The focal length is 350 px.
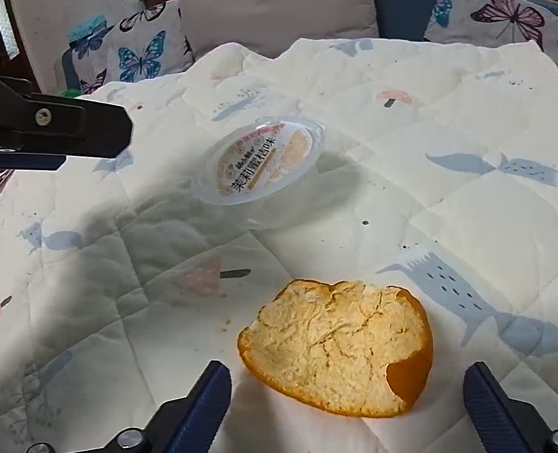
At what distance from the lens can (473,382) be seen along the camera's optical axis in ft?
0.299

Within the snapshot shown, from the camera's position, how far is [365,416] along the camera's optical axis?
0.098m

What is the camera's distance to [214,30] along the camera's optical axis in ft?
3.208

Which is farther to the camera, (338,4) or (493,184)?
(338,4)

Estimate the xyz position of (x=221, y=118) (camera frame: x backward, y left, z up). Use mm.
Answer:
(-288, 50, 91)

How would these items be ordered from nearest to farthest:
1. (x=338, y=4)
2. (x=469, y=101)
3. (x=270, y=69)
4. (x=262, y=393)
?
1. (x=262, y=393)
2. (x=469, y=101)
3. (x=270, y=69)
4. (x=338, y=4)

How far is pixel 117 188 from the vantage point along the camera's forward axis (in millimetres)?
248

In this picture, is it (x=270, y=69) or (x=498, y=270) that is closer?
(x=498, y=270)

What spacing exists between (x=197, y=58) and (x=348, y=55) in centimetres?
91.5

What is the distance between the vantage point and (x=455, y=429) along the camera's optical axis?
0.094m

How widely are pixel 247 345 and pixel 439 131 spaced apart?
0.627 ft

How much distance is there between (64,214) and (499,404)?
0.965 feet

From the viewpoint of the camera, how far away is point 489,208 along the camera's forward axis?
16.3 cm

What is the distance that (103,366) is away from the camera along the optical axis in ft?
0.464

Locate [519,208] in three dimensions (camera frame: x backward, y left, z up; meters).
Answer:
(-0.158, -0.128, 0.013)

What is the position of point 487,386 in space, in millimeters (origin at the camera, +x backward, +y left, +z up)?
(-82, -59, -46)

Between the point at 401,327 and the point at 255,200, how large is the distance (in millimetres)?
104

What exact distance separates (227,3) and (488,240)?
1065 mm

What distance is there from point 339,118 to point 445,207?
0.381 ft

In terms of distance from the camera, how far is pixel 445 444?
0.091 meters

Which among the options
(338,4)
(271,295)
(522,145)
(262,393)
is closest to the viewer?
(262,393)

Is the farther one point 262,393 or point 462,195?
point 462,195

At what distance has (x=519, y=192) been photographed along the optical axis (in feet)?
0.547
